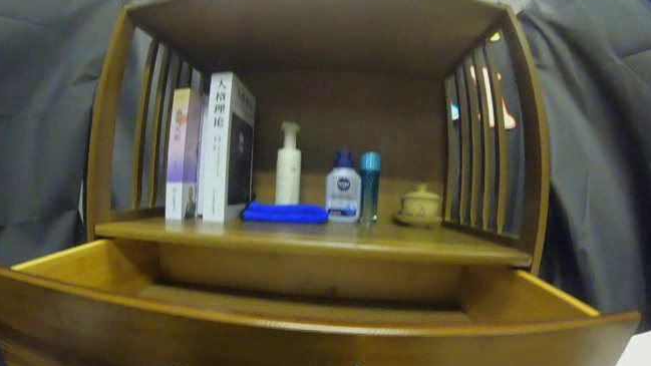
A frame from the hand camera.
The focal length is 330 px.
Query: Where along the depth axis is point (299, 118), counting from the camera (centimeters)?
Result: 69.2
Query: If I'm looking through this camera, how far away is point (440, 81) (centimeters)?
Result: 69.1
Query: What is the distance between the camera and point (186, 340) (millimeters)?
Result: 136
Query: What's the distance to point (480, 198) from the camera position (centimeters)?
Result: 48.6
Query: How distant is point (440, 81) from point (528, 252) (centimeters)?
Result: 51.3
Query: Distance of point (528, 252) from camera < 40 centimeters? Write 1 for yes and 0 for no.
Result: 1
